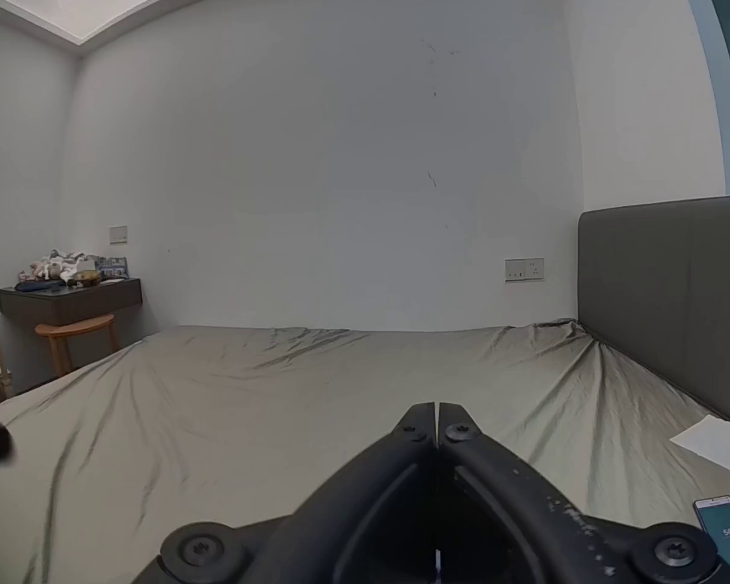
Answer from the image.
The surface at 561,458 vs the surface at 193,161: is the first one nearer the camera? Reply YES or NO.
YES.
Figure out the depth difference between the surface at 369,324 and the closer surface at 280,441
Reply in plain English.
Around 807 millimeters deeper.
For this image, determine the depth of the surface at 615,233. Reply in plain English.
Estimated at 909 millimeters.
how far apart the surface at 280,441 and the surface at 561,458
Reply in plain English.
I get 573 millimeters.
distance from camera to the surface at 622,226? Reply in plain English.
Around 861 millimeters.
